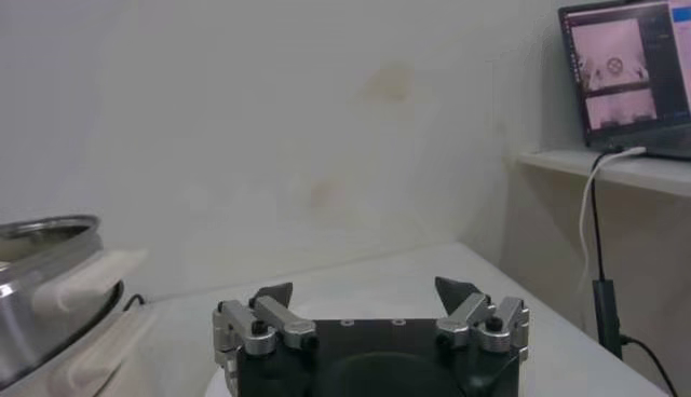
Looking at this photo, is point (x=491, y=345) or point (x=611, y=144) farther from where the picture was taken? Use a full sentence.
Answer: In this photo, of point (x=491, y=345) and point (x=611, y=144), the more distant one is point (x=611, y=144).
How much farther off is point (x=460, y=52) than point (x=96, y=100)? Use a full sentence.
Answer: The range offset of point (x=460, y=52) beyond point (x=96, y=100) is 0.086 m.
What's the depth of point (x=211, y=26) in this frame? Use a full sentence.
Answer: From the viewpoint of this photo, point (x=211, y=26) is 0.569 m away.
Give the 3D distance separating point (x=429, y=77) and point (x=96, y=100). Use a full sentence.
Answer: The 3D distance between point (x=429, y=77) and point (x=96, y=100) comes to 0.562 m.
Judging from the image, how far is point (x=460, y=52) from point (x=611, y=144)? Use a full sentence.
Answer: The Euclidean distance from point (x=460, y=52) to point (x=611, y=144) measures 0.313 m.
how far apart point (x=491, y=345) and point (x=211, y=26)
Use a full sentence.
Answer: Measured in 3D, the distance from point (x=491, y=345) to point (x=211, y=26) is 0.616 m.
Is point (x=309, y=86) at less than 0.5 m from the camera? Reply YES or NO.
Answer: NO
